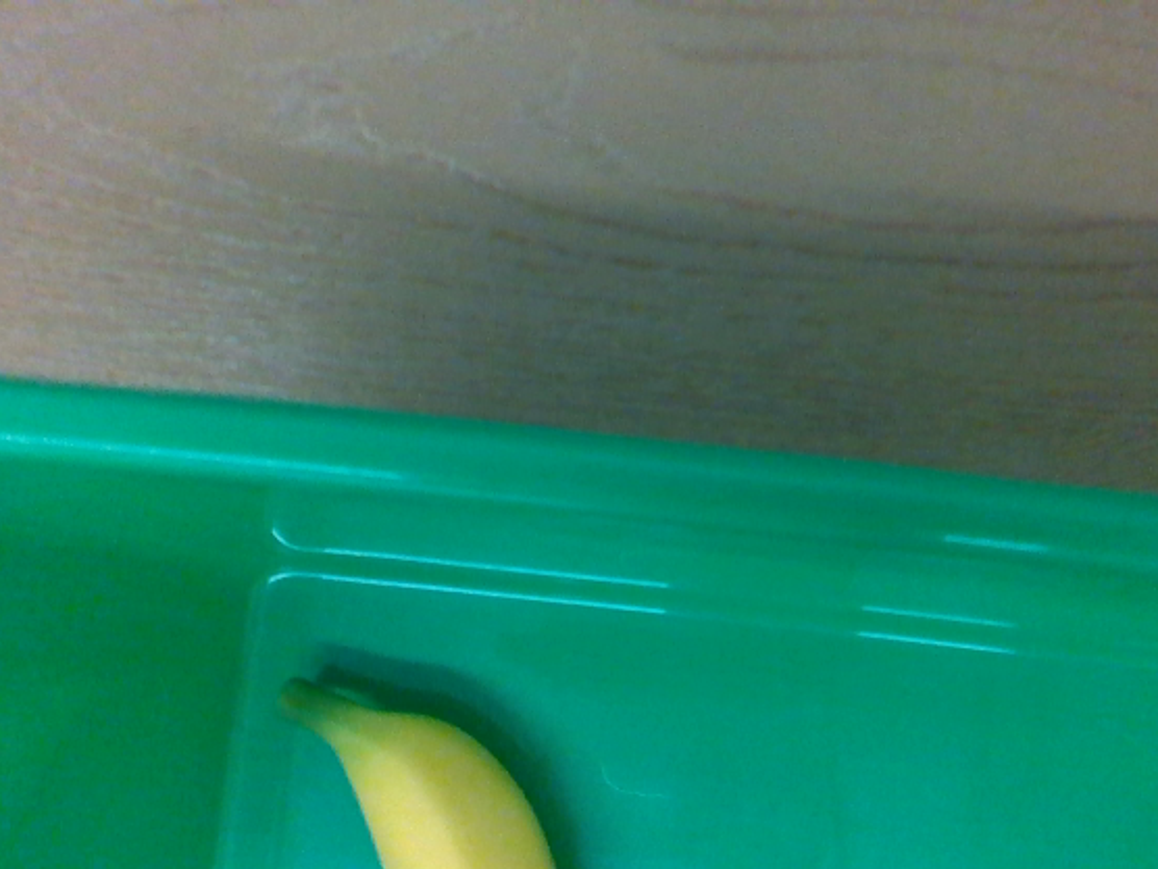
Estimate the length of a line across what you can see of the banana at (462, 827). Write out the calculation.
Real span ≈ 3.6 cm
Edges: (382, 861), (528, 800)
Apparent span = √((528 − 382)² + (861 − 800)²) = 158 px
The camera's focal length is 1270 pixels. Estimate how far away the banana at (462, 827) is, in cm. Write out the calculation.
Depth = focal length × real span ÷ apparent span = 1270 × 3.6 ÷ 158 = 28.9 cm
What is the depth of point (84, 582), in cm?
25.5
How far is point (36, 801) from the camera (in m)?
0.25
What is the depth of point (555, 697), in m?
0.32
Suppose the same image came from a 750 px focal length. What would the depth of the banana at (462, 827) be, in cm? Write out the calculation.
Depth = focal length × real span ÷ apparent span = 750 × 3.6 ÷ 158 = 17.1 cm
